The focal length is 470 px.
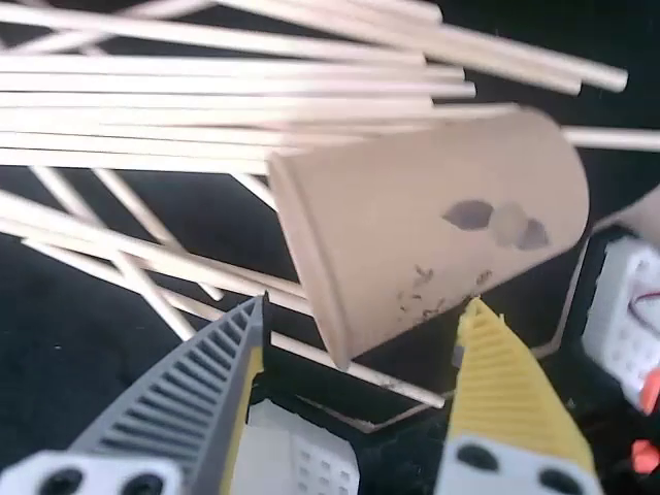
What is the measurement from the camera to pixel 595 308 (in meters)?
0.21

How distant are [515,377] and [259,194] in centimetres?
12.9

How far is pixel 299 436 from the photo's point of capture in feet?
0.72

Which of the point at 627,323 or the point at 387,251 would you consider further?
the point at 627,323

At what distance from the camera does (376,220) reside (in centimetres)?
12.3

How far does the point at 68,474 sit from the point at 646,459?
236mm

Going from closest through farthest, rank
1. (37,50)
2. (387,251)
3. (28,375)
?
(387,251)
(37,50)
(28,375)

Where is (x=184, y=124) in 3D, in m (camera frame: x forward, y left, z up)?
(0.186, 0.053, 0.046)

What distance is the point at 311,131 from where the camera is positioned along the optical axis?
0.19 meters

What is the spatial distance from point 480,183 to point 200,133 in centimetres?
11.1

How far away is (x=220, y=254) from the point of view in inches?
7.99

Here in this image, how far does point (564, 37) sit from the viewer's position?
0.618 ft

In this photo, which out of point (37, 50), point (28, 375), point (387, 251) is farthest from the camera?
point (28, 375)

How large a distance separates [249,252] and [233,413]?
0.11m

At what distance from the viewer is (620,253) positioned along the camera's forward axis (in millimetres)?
204

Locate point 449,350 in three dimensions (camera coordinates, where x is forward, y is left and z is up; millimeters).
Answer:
(222, -62, -51)

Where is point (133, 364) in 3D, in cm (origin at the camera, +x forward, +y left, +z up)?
(21.2, 8.3, -5.5)

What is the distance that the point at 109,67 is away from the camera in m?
0.18

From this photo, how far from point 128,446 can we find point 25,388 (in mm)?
169

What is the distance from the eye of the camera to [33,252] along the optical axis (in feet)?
0.64

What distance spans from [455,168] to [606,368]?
0.494ft

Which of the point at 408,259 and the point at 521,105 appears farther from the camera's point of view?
the point at 521,105

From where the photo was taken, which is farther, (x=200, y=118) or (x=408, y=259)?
(x=200, y=118)
